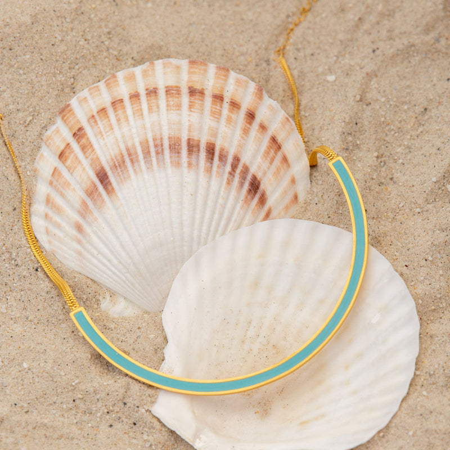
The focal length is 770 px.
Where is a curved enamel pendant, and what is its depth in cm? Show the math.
Position in the image: (288, 360)
Endpoints: (147, 383), (367, 243)
Span in the image = sqrt((367 - 147)^2 + (383 - 243)^2) = 261 px
True span: about 7.7 cm
Depth = focal length * true span / span in the image = 770 * 7.7 / 261 = 22.7 cm
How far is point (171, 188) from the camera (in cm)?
24.2
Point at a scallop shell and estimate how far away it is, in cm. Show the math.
Position in the image: (162, 172)
Endpoints: (36, 230), (286, 116)
Span in the image = sqrt((286 - 36)^2 + (230 - 116)^2) = 275 px
True span: about 8.7 cm
Depth = focal length * true span / span in the image = 770 * 8.7 / 275 = 24.4 cm
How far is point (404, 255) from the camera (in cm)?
24.2
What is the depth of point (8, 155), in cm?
25.1
